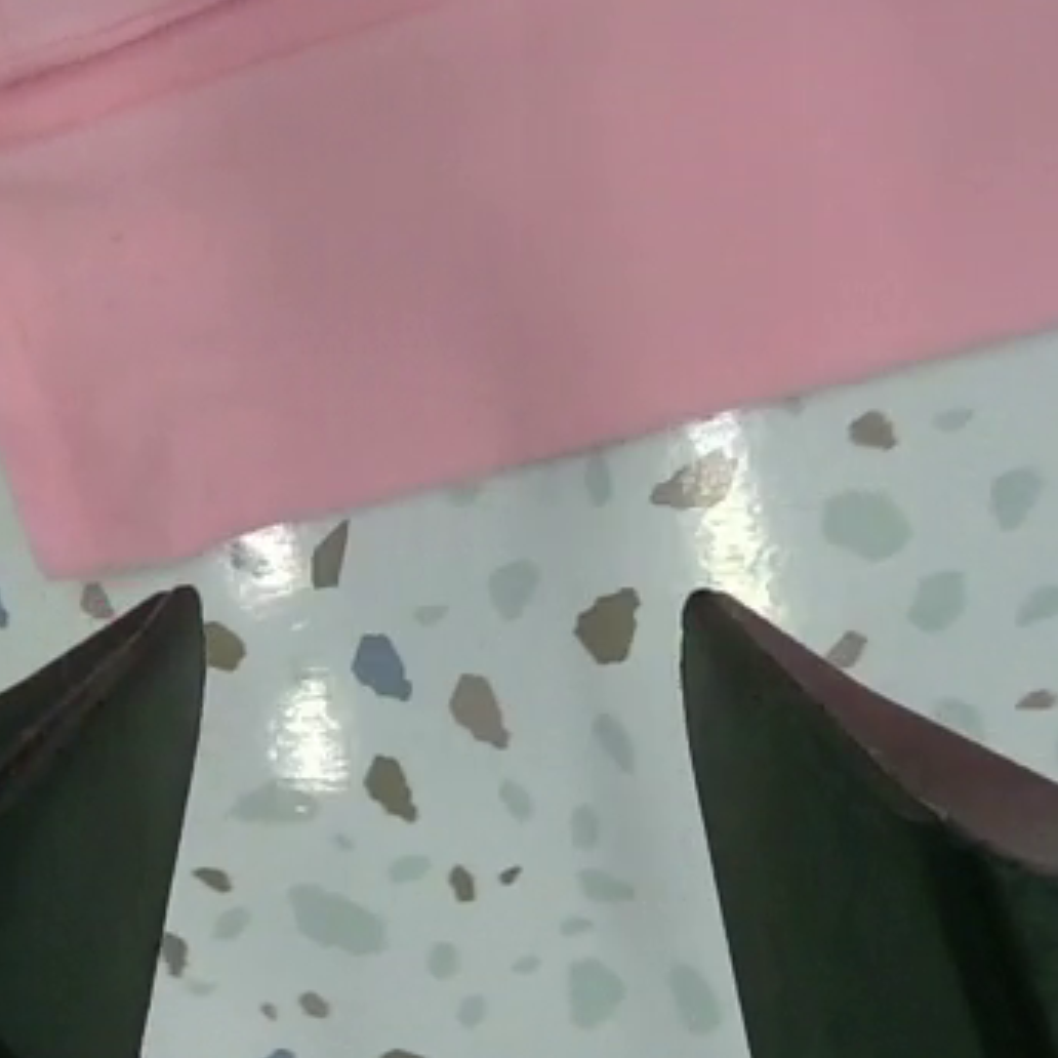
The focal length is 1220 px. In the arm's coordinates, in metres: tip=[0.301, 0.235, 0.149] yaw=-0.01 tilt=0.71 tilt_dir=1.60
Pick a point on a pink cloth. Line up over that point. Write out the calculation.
Pink cloth: at (435, 103)
Where the gripper would land: (466, 452)
Error right in the picture ≈ -0.007 m
Error up in the picture ≈ 0.080 m
Picture right, in the arm's axes = (cos(yaw), sin(yaw)) = (cos(-0.01), sin(-0.01)) = (1.000, -0.010)
Picture up, in the arm's axes = (-sin(yaw), cos(yaw)) = (0.010, 1.000)
Move = error right * picture right + error up * picture up = -0.007 * (1.000, -0.010) + 0.080 * (0.010, 1.000) = (-0.006, 0.080) m
New position = tip + move = (0.301, 0.235) + (-0.006, 0.080) = (0.295, 0.315) m
Distance to move = sqrt((-0.006)^2 + 0.080^2) = 0.080 m
Lined up before moving (within 0.02 m)? 0.080 >= 0.02, so no
